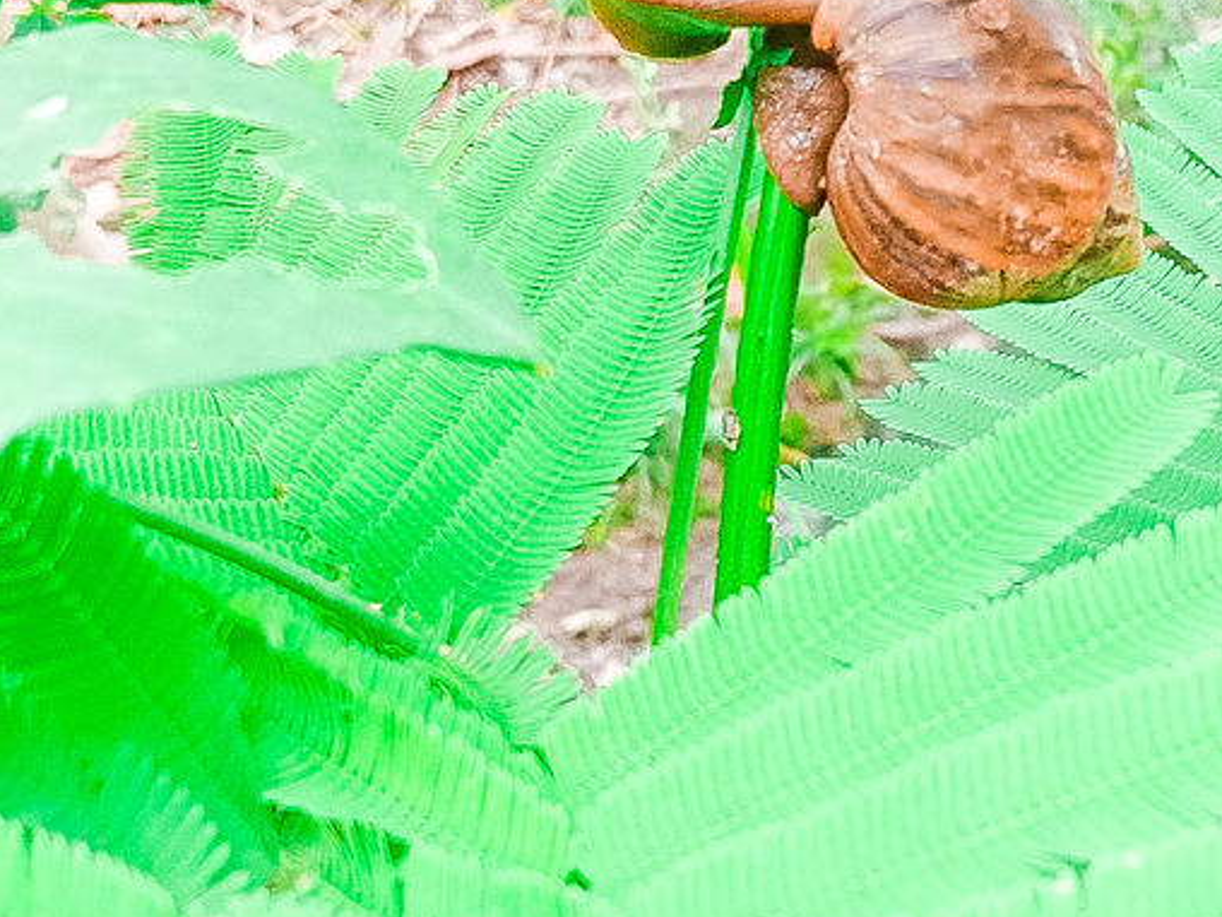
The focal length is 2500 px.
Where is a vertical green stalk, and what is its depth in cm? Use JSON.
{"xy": [703, 388], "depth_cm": 37.0}
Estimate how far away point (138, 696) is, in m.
0.23
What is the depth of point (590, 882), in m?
0.23
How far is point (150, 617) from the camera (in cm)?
22.5
